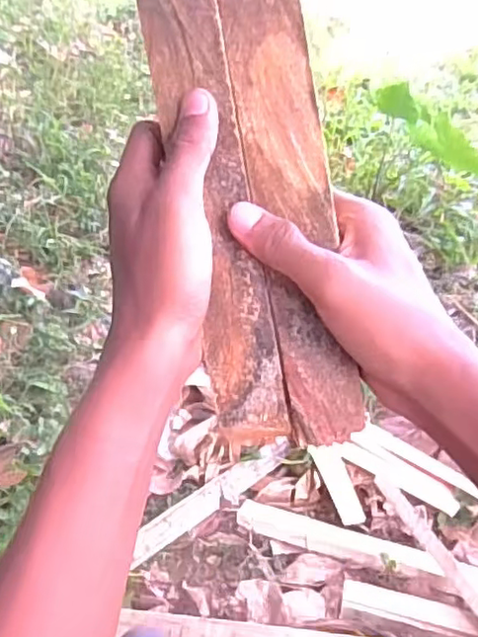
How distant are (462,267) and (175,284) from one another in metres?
1.35

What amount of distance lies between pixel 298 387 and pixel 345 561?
683mm

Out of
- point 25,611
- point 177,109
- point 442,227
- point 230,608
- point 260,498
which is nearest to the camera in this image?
point 25,611

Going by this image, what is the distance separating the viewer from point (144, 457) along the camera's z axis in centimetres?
29.6

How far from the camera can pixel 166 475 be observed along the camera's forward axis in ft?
3.50

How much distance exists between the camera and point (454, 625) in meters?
0.79

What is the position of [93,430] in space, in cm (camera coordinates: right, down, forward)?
(-6.6, 5.1, 28.0)

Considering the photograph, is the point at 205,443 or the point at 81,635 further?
the point at 205,443

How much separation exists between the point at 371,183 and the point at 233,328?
5.013ft

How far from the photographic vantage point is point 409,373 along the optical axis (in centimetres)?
28.4

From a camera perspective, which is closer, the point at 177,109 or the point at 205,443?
the point at 177,109

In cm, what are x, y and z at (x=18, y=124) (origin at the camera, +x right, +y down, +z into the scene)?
(-86.1, -75.3, 245.9)

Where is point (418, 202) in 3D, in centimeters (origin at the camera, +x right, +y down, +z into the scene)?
(47.3, -30.4, 171.4)

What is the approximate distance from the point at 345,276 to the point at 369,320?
2.3 cm

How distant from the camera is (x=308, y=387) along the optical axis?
0.32 m

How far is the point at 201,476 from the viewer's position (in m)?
1.06

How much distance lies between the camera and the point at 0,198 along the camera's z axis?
75.93 inches

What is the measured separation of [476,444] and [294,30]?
20.7 centimetres

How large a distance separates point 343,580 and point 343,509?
4.77 inches

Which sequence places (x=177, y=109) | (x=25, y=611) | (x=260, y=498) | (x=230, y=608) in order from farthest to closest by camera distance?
1. (x=260, y=498)
2. (x=230, y=608)
3. (x=177, y=109)
4. (x=25, y=611)

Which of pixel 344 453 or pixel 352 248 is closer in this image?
pixel 352 248

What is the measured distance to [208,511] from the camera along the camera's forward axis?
100.2cm

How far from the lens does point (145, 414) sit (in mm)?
290
